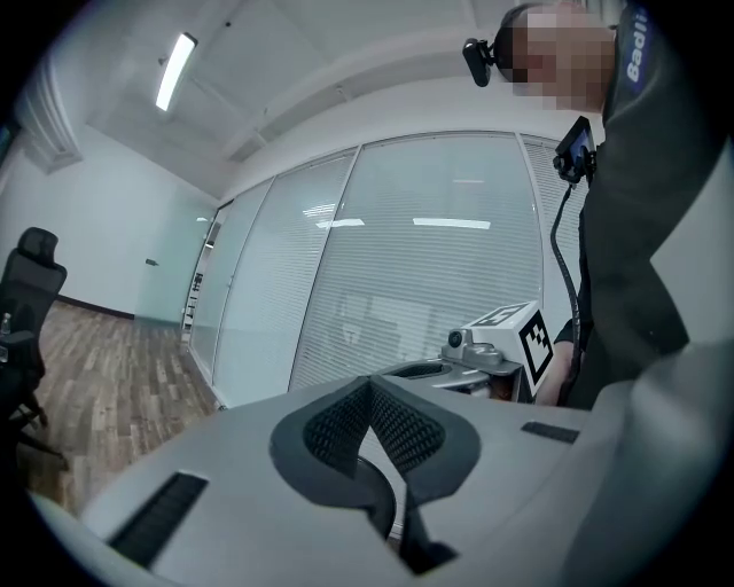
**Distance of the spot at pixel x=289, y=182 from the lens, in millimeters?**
1537 mm

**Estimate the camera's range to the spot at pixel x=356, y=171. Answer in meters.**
1.151 m

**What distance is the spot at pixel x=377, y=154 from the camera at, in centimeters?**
111.3 cm

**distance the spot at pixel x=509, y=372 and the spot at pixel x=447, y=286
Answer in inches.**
25.9 in

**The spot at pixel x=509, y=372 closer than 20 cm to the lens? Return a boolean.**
True

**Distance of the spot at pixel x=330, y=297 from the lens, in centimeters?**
95.2 cm

